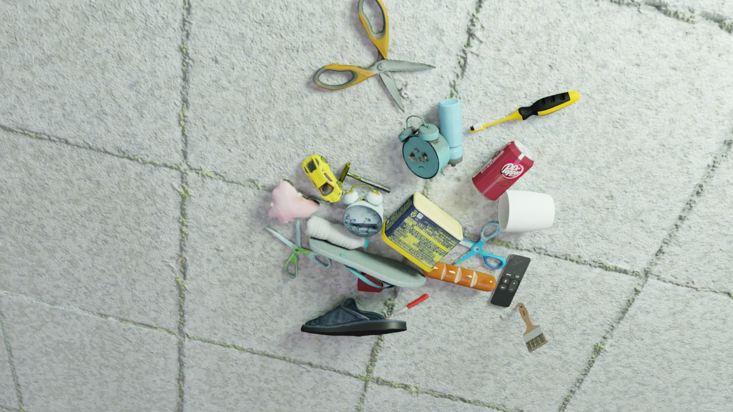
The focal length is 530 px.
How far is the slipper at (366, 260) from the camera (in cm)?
112.5
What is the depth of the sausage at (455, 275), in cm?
114.2
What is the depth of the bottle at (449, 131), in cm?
97.8
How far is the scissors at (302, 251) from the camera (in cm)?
117.7
